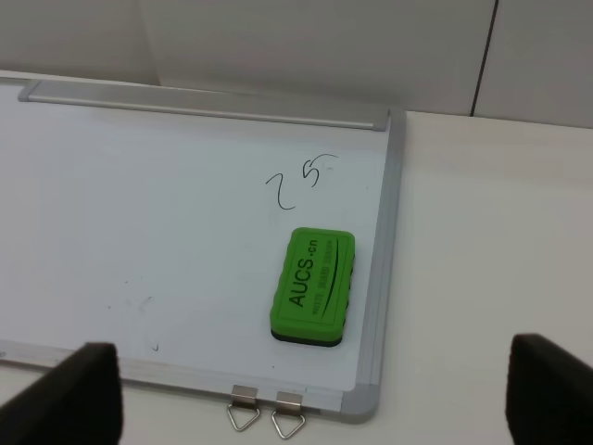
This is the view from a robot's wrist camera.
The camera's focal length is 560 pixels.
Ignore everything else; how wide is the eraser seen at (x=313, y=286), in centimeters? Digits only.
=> 5.7
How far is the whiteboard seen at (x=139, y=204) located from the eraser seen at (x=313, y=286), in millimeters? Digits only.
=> 221
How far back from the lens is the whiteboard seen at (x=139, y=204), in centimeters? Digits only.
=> 56.7
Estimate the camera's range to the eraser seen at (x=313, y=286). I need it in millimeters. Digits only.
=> 448
